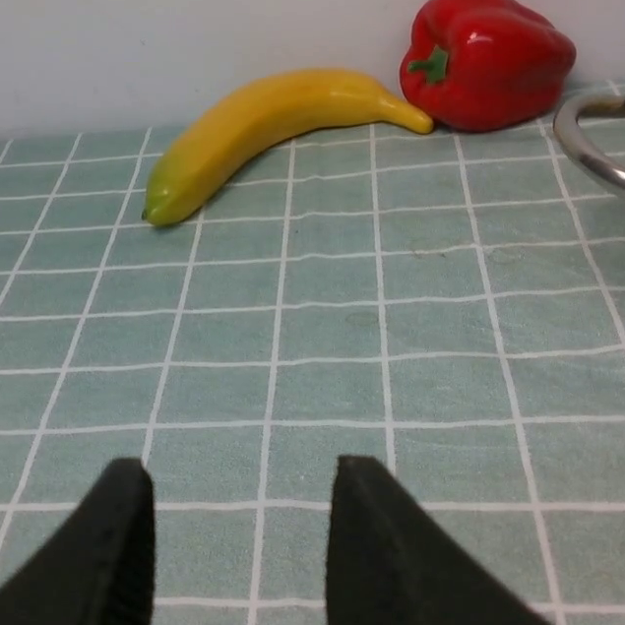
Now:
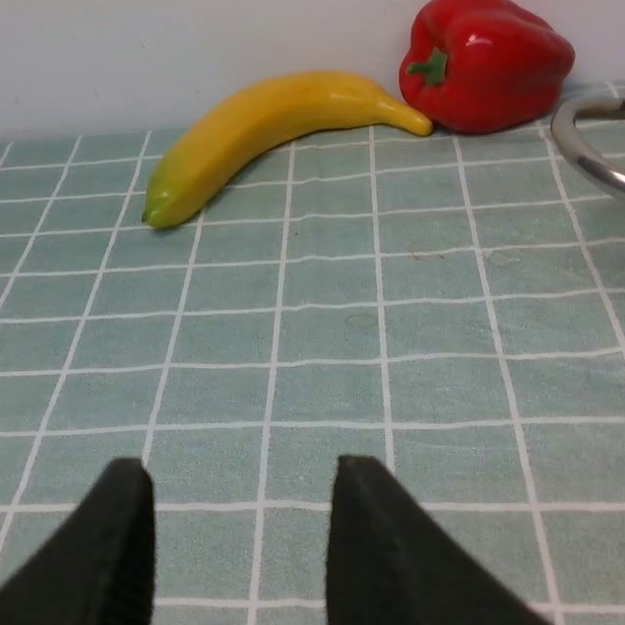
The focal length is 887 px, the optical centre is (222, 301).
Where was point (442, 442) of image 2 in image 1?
[443, 441]
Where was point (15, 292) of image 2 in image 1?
[14, 290]
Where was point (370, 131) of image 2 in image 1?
[371, 129]
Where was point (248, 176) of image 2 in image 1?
[248, 174]
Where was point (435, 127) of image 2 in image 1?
[436, 125]
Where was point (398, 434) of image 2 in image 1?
[398, 433]
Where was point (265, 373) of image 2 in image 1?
[265, 372]
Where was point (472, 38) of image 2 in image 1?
[474, 36]
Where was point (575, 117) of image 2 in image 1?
[577, 115]
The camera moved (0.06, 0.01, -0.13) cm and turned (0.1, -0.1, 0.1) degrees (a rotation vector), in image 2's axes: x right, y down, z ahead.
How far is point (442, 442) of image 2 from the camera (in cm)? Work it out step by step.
Match in image 1: (443, 441)
Lens distortion: small
With the camera's turn undone = (443, 441) rotated by (-0.1, 0.1, -0.1) degrees = (445, 442)
Shift in x = 445 - 442 = 3 px, too small to triangulate
Depth: about 32.2 cm
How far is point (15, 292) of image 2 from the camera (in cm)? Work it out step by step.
Match in image 1: (14, 290)
Lens distortion: small
With the camera's turn undone = (14, 290) rotated by (-0.1, 0.1, -0.1) degrees = (16, 292)
Shift in x = 16 - 15 = 1 px, too small to triangulate
Depth: about 43.4 cm
